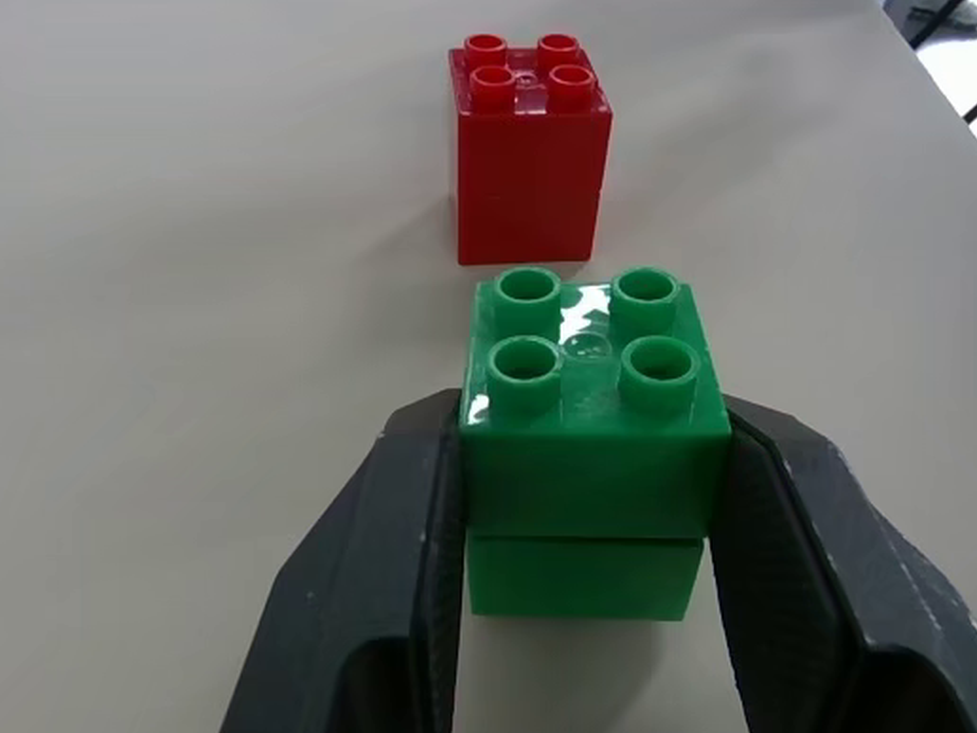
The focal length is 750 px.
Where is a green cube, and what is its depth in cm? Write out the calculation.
Position in the image: (587, 423)
Endpoints: (461, 403), (722, 403)
Size in pixels = 722 − 461 = 261 px
Real size ≈ 3.1 cm
Depth = focal length × real size ÷ size in pixels = 750 × 3.1 ÷ 261 = 8.9 cm
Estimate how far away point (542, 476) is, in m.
0.090
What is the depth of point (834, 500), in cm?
7.0
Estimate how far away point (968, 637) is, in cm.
6.2
